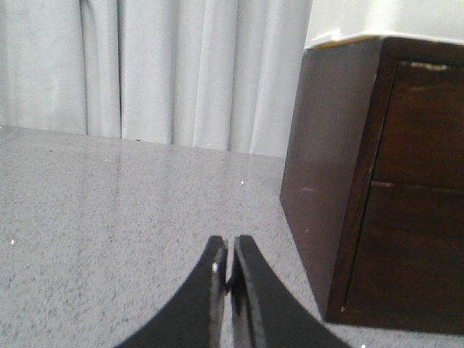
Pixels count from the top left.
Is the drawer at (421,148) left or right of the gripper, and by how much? Right by 129 millimetres
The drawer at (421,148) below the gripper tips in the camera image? No
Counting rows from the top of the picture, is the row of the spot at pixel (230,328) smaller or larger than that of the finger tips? Larger
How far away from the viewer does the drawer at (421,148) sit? 241 millimetres
